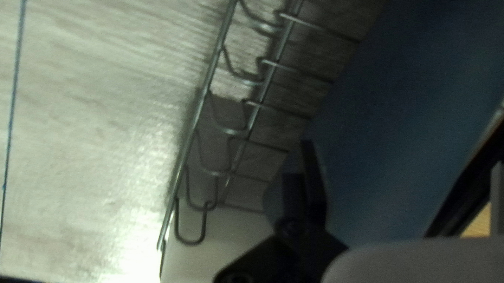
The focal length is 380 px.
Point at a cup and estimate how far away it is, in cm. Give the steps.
Pixel: (410, 100)
Endpoints: (352, 59), (482, 135)
Apparent size = √((482 - 352)² + (135 - 59)²) = 151 px
Actual size ≈ 7.5 cm
Distance from the camera = focal length · actual size / apparent size = 380 · 7.5 / 151 = 18.9 cm
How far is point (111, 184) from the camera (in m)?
0.259
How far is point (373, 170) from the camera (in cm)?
18.5
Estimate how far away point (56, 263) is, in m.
0.288
